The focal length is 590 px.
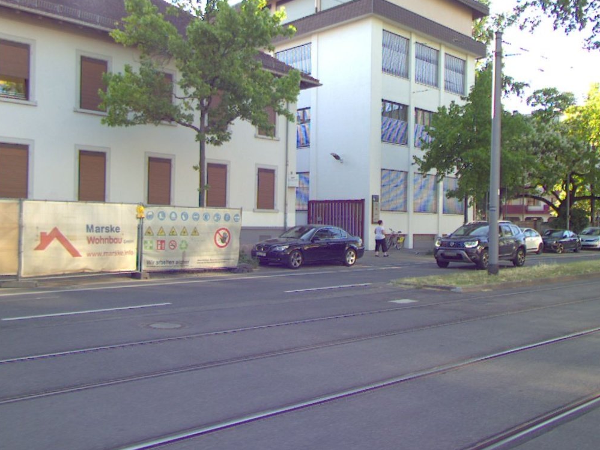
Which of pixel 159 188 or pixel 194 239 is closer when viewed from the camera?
pixel 194 239

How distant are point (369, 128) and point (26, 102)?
726 inches

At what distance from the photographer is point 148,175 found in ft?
74.4

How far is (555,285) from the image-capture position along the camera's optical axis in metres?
14.5

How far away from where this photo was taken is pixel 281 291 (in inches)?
468

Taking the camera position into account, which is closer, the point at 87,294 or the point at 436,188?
the point at 87,294

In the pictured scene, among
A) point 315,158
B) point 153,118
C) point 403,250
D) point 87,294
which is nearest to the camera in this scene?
point 87,294

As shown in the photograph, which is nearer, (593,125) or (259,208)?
(259,208)

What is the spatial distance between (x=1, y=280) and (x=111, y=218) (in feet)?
10.3

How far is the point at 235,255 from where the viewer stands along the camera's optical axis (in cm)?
1952

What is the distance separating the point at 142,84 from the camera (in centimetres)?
1866

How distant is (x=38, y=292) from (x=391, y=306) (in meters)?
6.87

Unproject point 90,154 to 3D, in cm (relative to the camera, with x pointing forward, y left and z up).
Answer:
(2090, 760, 247)

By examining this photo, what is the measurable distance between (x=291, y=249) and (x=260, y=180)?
7.24 metres

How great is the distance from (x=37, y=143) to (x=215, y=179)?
7687mm

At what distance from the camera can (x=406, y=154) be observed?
34.9 meters

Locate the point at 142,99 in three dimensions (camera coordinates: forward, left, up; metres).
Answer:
(18.08, 4.93, 3.76)

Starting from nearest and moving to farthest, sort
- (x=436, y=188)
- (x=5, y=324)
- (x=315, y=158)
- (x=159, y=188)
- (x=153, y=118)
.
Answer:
(x=5, y=324)
(x=153, y=118)
(x=159, y=188)
(x=315, y=158)
(x=436, y=188)

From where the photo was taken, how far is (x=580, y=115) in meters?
50.9

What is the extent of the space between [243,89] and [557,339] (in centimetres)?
1232

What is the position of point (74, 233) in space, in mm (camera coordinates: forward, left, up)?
(14394, 5621, -203)

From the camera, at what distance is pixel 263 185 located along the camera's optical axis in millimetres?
26960

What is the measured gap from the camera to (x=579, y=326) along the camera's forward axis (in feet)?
29.3
